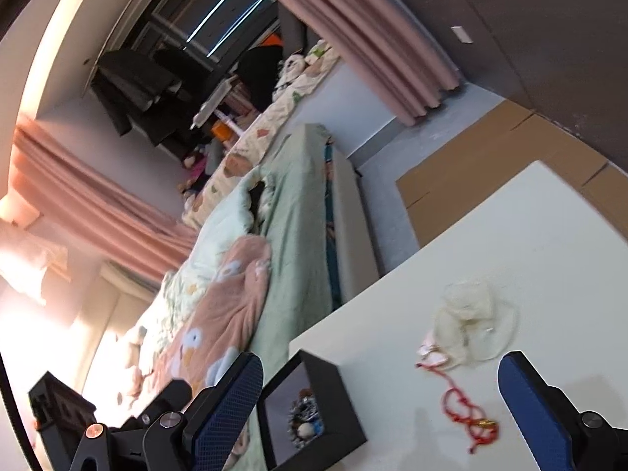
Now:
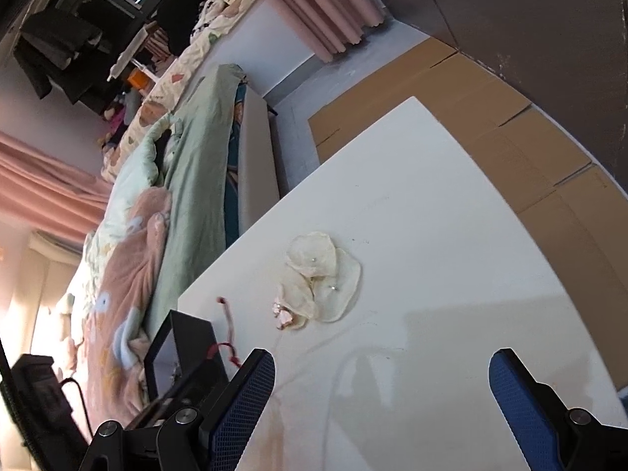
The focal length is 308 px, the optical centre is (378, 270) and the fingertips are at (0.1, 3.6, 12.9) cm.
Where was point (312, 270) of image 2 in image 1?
[472, 313]
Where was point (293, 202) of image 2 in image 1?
[437, 253]
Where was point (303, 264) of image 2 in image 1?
[458, 309]
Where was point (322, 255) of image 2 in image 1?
[476, 301]
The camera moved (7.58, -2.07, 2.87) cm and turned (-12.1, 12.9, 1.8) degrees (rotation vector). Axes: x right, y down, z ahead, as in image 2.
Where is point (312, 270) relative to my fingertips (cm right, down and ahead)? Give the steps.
Same point in image 1: (472, 313)
Lens distortion: small
With the camera's turn undone = (472, 313) rotated by (12.1, -12.9, -1.8) degrees = (400, 245)
Shift in x = 400 - 312 = 88 px
Pixels from centre = 400 - 378 = 22 px
Depth = (focal length * move right - pixels from centre * move ahead) / shift = (308 * 7.58 - 22 * 2.87) / 88 = (2334.64 - 63.14) / 88 = 2271.5 / 88 = 25.8 cm
Right of the camera = (x - centre x) * depth / focal length = (312 - 378) * 25.8 / 308 = -5.5 cm
Down from the camera = (y - centre y) * depth / focal length = (270 - 270) * 25.8 / 308 = 0.0 cm
Offset = (right, down, depth) - fingertips = (-5.5, 0.0, 25.8) - (0.1, 3.6, 12.9) = (-5.6, -3.6, 12.9) cm
Would the fingertips close on that exact spot? no
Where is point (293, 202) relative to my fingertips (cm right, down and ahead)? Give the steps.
Same point in image 1: (437, 253)
Lens distortion: small
With the camera's turn undone = (437, 253) rotated by (12.1, -12.9, -1.8) degrees = (366, 186)
Shift in x = 366 - 293 = 73 px
Pixels from centre = 366 - 378 = -12 px
Depth = (focal length * move right - pixels from centre * move ahead) / shift = (308 * 7.58 - (-12) * 2.87) / 73 = (2334.64 - (-34.44)) / 73 = 2369.08 / 73 = 32.5 cm
Right of the camera ≈ -9.5 cm
Down from the camera ≈ -7.5 cm
Offset = (right, down, depth) - fingertips = (-9.5, -7.5, 32.5) - (0.1, 3.6, 12.9) = (-9.6, -11.1, 19.6) cm
Would the fingertips close on that exact spot? no
